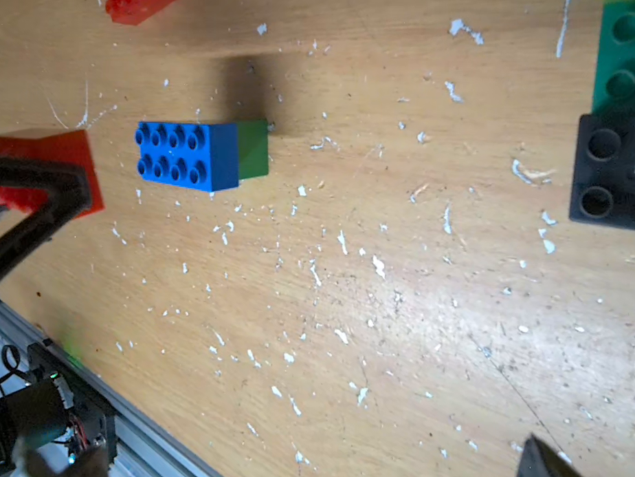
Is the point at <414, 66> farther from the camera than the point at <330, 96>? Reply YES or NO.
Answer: NO
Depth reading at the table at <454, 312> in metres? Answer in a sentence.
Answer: In this image, the depth of the table at <454, 312> is roughly 0.221 m.
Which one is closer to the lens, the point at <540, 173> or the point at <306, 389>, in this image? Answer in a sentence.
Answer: Looking at the point at <540, 173> and the point at <306, 389>, what sits nearer the lens is the point at <540, 173>.
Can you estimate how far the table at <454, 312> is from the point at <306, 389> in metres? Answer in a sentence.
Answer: The 3D distance between the point at <306, 389> and the table at <454, 312> comes to 0.116 m.
